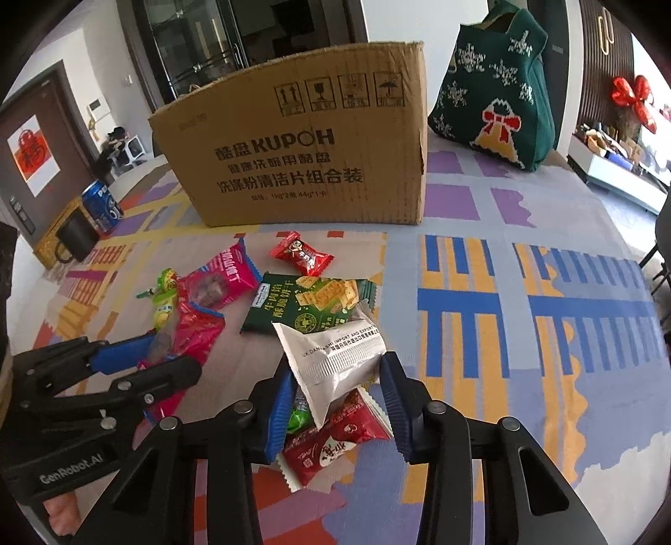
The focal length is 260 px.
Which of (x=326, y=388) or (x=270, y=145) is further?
(x=270, y=145)

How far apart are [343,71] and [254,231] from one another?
0.561ft

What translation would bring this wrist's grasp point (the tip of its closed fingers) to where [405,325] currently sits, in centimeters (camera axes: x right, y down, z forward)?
(4.1, -1.3, 3.1)

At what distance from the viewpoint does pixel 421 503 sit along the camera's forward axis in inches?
3.74

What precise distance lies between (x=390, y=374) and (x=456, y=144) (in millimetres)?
348

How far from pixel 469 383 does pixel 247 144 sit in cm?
22.5

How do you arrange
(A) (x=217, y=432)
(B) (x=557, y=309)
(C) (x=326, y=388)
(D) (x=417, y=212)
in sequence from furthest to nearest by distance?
(D) (x=417, y=212), (B) (x=557, y=309), (C) (x=326, y=388), (A) (x=217, y=432)

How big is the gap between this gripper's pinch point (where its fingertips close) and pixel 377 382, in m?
0.029

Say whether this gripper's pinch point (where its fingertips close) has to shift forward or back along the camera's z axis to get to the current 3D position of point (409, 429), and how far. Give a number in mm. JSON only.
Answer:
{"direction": "back", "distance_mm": 60}

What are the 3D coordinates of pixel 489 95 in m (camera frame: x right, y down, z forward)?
(0.175, -0.226, 0.200)

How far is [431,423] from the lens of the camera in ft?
0.230

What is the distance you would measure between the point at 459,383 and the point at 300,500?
0.112 meters

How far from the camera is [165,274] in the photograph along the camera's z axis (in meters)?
0.200

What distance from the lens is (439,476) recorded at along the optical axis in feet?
0.155

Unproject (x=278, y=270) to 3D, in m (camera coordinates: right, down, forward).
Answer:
(-0.050, -0.015, 0.206)

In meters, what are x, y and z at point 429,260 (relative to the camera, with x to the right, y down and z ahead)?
(0.069, -0.021, 0.188)

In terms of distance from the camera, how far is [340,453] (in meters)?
0.107

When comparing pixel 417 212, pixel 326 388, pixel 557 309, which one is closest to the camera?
pixel 326 388

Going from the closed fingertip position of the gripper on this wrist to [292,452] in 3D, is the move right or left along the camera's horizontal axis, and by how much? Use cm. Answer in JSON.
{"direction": "left", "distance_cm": 2.5}

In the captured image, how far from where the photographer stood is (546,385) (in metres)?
0.115

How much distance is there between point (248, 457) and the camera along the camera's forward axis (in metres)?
0.061

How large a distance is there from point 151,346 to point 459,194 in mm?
294

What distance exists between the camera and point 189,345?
0.124m

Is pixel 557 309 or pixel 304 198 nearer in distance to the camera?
pixel 557 309

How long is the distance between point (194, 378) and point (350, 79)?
0.193m

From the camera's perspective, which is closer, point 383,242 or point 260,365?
point 260,365

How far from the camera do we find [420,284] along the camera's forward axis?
0.177 metres
